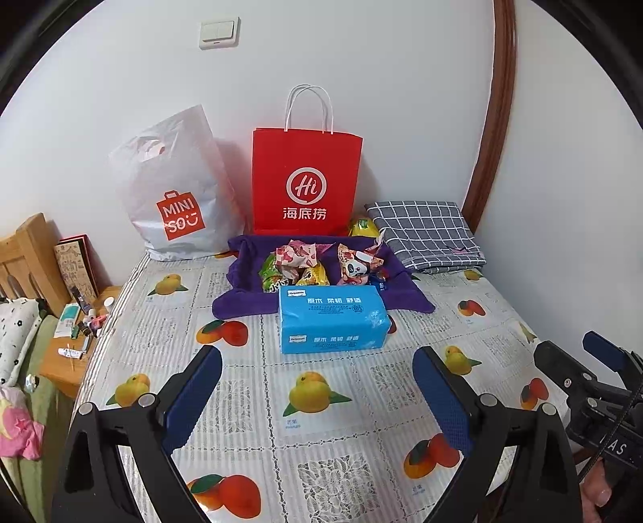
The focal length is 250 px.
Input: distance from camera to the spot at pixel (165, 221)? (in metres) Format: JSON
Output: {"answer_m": 0.438}
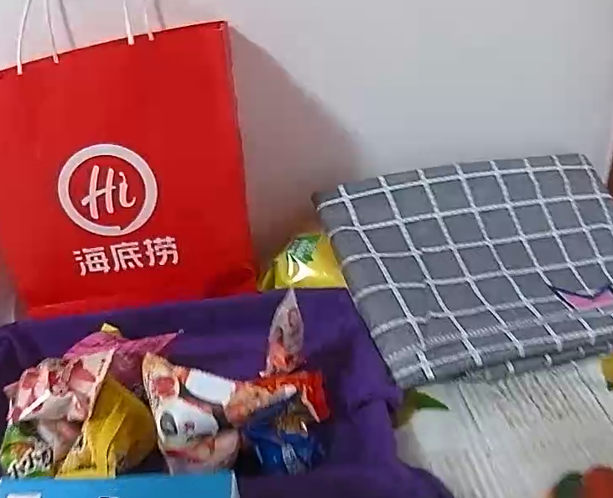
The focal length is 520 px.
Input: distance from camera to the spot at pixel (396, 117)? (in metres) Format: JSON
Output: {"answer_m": 0.528}
